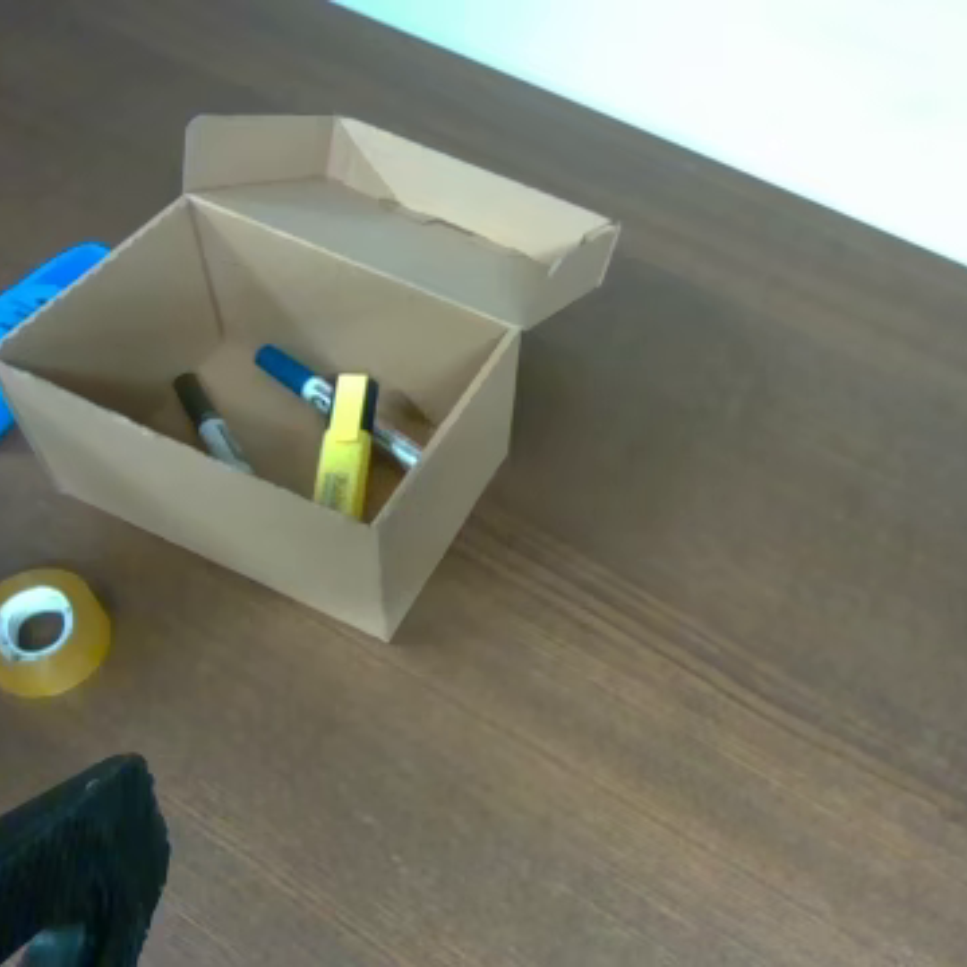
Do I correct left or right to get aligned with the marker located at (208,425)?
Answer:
Left.
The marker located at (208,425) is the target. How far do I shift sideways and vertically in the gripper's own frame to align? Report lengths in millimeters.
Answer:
Left: 207 millimeters, down: 97 millimeters.
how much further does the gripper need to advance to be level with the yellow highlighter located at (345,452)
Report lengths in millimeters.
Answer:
342 millimeters.
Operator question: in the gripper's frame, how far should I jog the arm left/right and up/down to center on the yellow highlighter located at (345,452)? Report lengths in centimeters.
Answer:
Left: 12.6 centimeters, down: 10.2 centimeters.
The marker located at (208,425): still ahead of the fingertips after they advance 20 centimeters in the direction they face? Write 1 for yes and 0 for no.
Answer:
1
